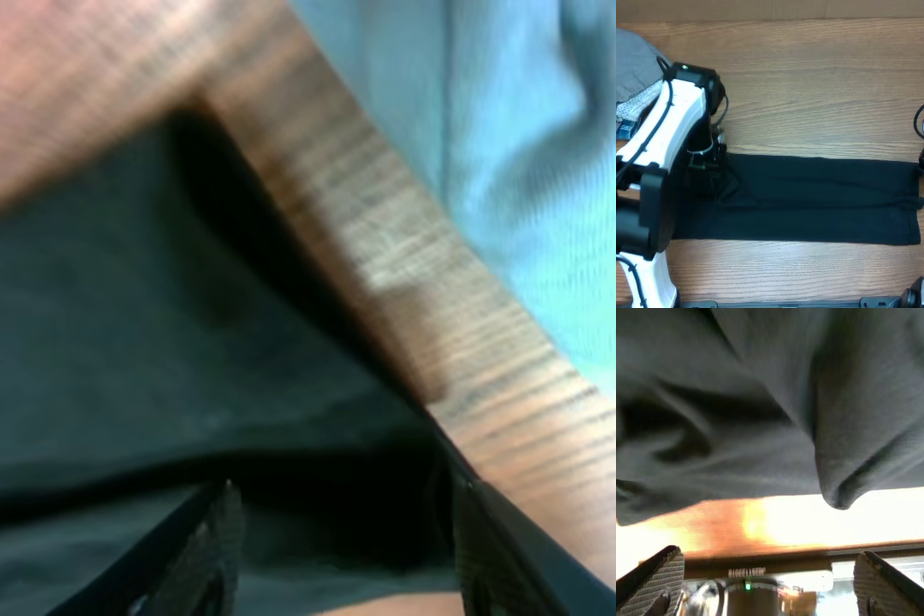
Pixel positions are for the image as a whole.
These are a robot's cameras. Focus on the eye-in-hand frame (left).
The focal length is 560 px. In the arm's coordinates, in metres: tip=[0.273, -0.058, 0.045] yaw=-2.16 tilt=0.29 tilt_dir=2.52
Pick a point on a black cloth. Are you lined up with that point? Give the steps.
Black cloth: pixel (61, 376)
Spot straight below the gripper: (348, 309)
Gap right in the picture ≈ -0.079 m
Gap up in the picture ≈ -0.025 m
Picture right, in the arm's axes = (cos(yaw), sin(yaw)) = (cos(-2.16), sin(-2.16)) = (-0.556, -0.831)
Picture up, in the arm's axes = (-sin(yaw), cos(yaw)) = (0.831, -0.556)
Move = gap right × picture right + gap up × picture up = -0.079 × (-0.556, -0.831) + (-0.025) × (0.831, -0.556) = (0.023, 0.080) m
New position = tip + move = (0.273, -0.058) + (0.023, 0.080) = (0.296, 0.022) m
Length of the move = √(0.023² + 0.080²) = 0.083 m
Lined up (within 0.02 m)? 0.083 ≥ 0.02, so no
